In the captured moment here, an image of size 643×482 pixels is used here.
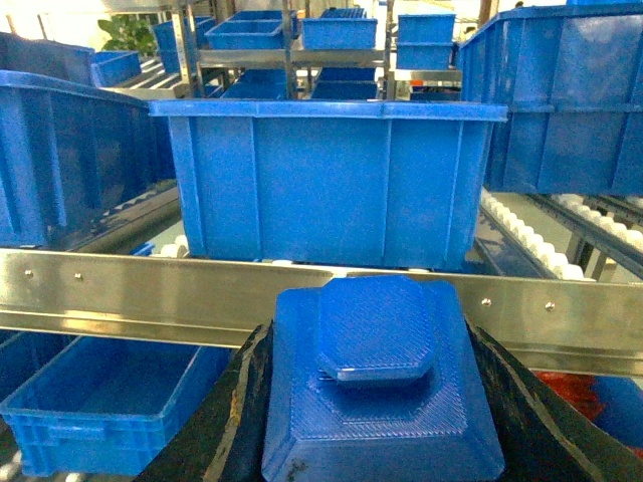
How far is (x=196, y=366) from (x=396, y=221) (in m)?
0.649

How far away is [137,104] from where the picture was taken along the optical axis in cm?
66.2

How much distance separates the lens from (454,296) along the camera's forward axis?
88 mm

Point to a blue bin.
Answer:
(101, 403)

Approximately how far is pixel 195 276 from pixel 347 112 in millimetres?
213

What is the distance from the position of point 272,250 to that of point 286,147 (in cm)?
11.4

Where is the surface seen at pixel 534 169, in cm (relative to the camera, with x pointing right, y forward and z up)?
(39.2, 78.0, 15.6)

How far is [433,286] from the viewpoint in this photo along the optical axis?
88 mm

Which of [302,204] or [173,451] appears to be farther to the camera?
[302,204]

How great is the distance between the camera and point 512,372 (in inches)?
2.79

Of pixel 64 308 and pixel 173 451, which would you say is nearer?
pixel 173 451

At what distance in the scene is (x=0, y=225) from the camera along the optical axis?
41.9 centimetres

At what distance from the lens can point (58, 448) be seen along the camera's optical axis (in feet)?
2.454

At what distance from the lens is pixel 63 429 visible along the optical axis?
0.741m

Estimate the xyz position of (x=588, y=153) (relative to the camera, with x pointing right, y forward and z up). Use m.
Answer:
(0.477, 0.752, 0.181)

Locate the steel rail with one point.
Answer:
[132,295]

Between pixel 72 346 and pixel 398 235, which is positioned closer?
pixel 398 235

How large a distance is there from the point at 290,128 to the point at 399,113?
10.4 centimetres

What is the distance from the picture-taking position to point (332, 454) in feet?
0.207
